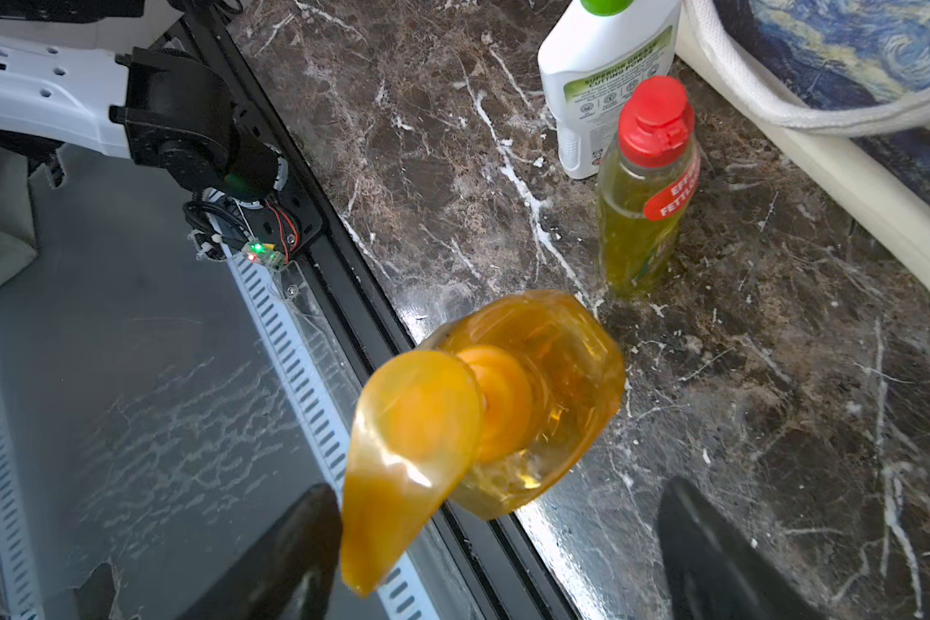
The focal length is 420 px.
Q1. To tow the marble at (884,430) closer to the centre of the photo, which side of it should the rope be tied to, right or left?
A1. left

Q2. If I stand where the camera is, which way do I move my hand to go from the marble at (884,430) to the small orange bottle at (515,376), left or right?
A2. left

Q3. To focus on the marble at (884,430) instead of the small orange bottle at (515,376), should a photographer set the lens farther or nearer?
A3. farther

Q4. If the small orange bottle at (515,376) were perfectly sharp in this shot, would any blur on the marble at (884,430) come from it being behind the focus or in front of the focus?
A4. behind the focus

